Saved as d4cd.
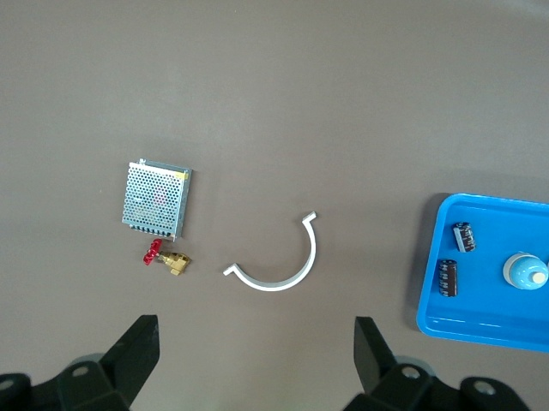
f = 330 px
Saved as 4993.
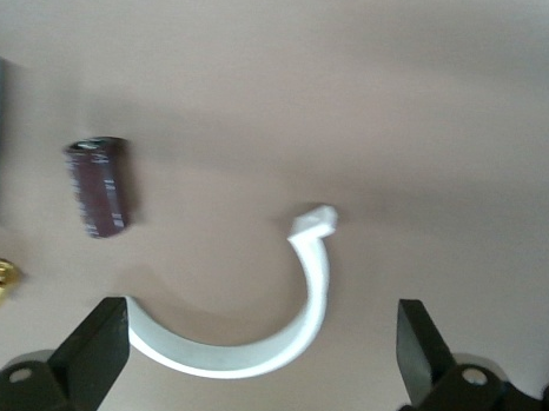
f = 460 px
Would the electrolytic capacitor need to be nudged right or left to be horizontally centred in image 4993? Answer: right
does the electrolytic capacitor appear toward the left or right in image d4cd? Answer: right
